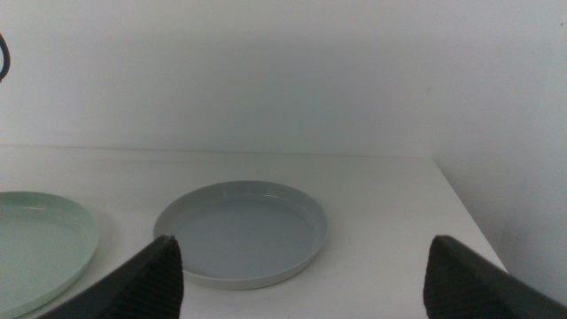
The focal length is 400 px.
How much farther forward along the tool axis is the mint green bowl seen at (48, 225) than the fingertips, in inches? 11.6 inches forward.
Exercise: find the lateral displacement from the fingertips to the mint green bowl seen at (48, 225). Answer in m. Looks like 0.269 metres left.
